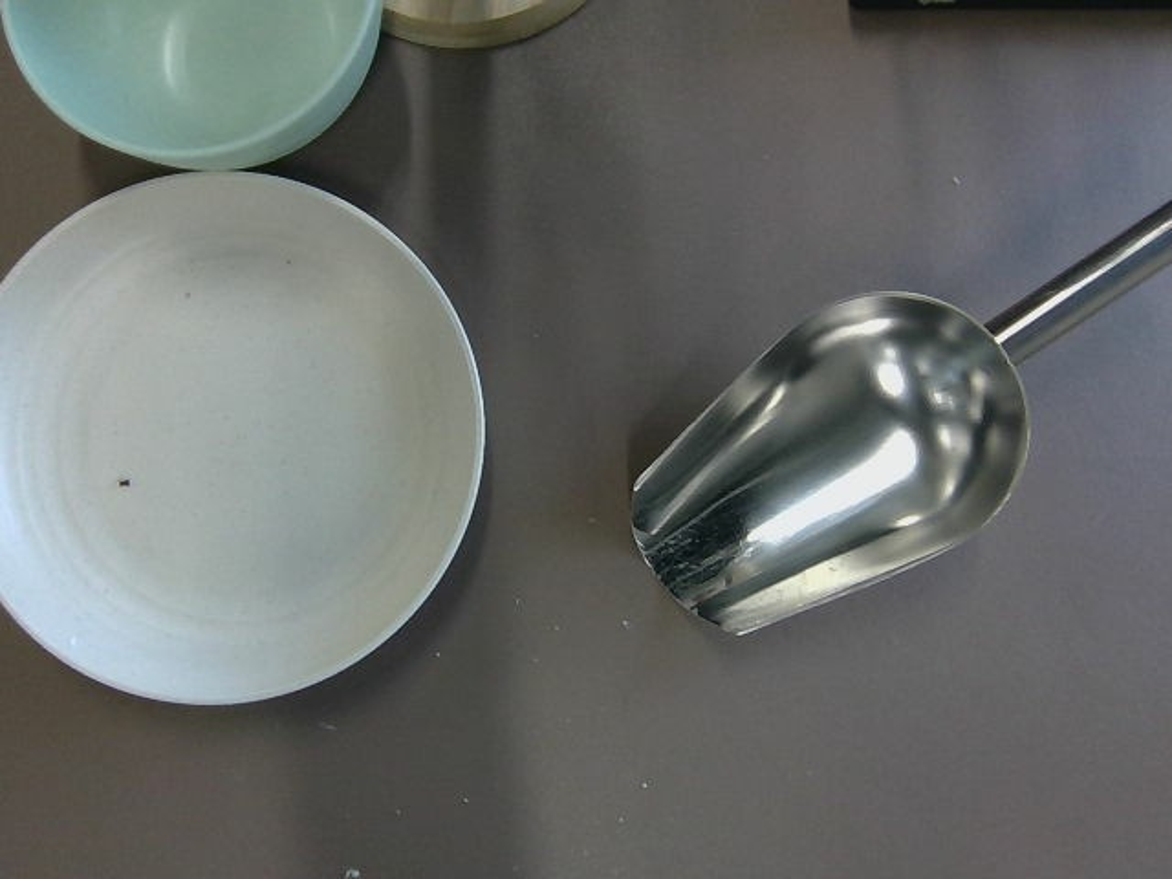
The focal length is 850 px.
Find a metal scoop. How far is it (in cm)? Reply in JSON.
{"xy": [865, 447], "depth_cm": 31.9}
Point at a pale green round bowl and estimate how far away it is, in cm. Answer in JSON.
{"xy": [180, 83], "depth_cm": 34.6}
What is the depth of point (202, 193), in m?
0.332
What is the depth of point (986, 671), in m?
0.340
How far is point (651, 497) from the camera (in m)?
0.334
